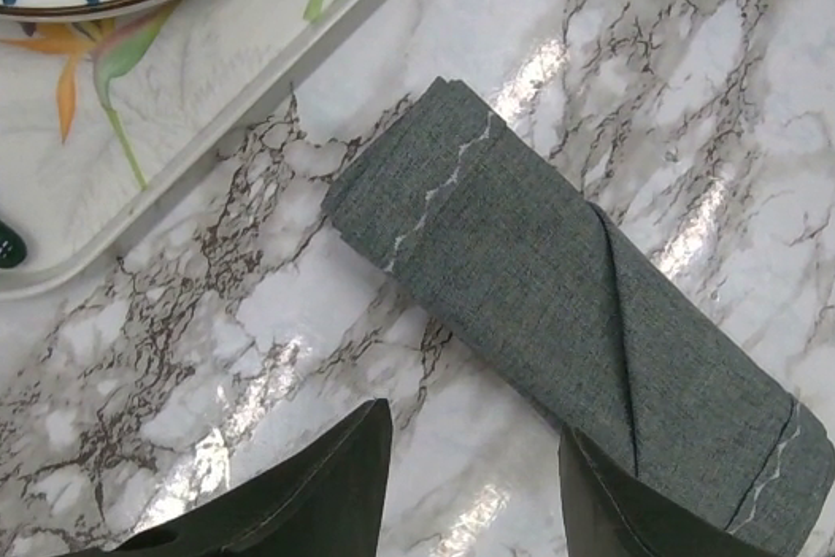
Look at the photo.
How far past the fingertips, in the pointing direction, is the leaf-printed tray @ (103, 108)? approx. 0.147 metres
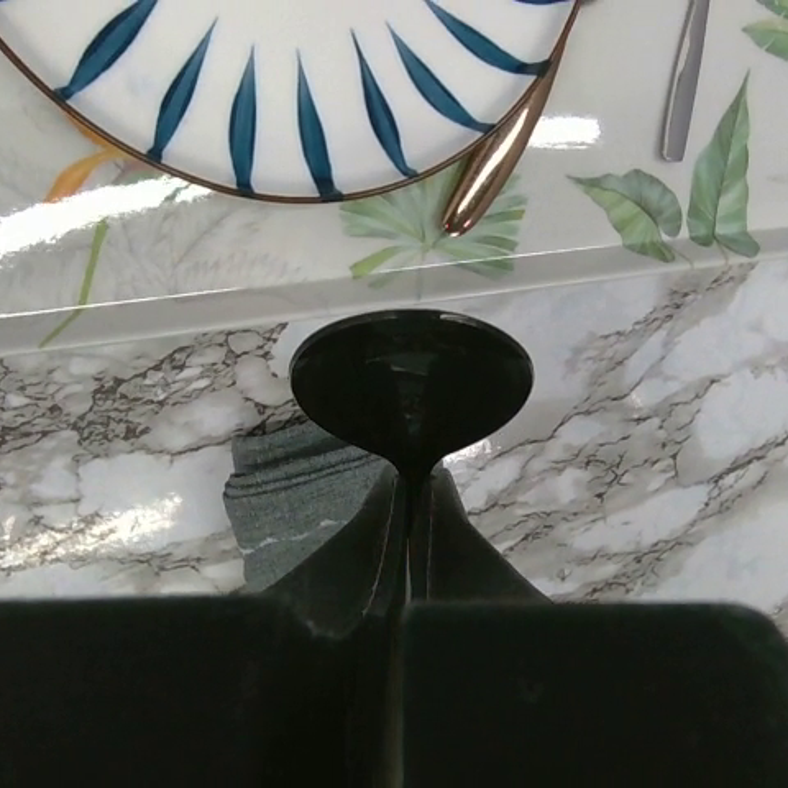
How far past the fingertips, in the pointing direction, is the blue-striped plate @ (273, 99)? approx. 0.129 metres
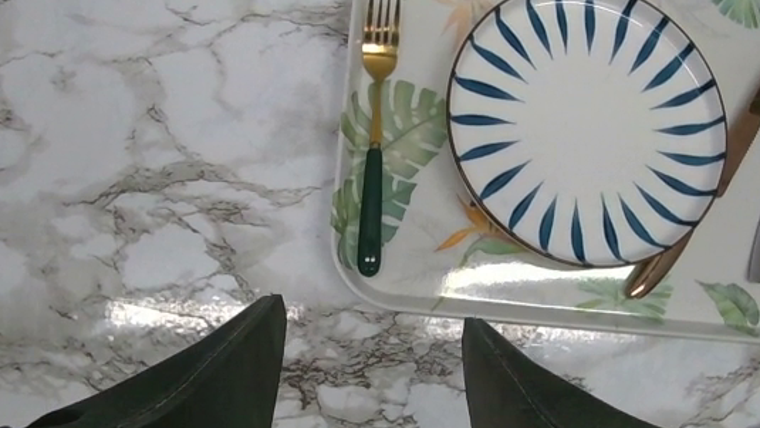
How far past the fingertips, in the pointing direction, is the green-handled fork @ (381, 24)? approx. 0.283 metres
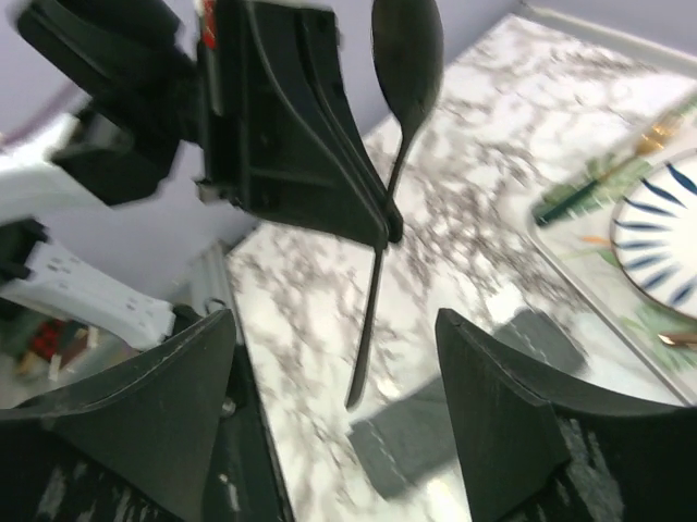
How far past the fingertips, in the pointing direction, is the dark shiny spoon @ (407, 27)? approx. 0.076 metres
